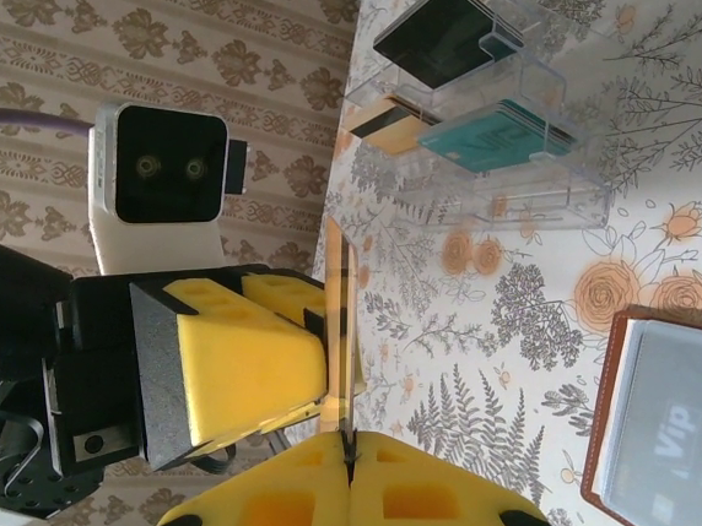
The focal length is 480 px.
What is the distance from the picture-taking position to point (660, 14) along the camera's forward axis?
10.35 inches

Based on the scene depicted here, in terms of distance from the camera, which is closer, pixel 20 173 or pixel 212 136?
pixel 212 136

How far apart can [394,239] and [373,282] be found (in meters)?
0.059

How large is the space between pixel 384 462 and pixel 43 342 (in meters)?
0.191

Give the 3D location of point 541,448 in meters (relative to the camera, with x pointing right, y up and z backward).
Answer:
(0.116, -0.113, -0.289)

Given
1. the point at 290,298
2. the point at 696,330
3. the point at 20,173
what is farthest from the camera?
the point at 20,173

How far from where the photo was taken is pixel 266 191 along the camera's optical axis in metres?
0.758

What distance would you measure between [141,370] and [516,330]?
0.832ft

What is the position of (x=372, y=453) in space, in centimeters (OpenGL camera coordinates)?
(0.4, -3.2, -8.0)

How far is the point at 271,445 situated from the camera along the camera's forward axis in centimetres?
78.6

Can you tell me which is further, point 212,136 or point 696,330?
point 696,330

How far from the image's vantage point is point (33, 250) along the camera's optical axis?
0.645 meters

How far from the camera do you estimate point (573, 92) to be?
310 millimetres

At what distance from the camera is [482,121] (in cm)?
27.5

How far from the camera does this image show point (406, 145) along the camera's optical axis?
383mm

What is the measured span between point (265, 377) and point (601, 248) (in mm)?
229

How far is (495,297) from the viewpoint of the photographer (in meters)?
0.350

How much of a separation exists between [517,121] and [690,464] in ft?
0.596

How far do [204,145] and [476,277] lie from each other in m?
0.250

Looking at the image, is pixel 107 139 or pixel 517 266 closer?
pixel 107 139

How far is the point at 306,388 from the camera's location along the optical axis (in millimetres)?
118

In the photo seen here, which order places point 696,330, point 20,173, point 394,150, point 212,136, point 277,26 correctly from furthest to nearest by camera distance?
point 277,26
point 20,173
point 394,150
point 696,330
point 212,136

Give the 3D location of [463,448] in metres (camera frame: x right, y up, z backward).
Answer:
(0.084, -0.138, -0.355)
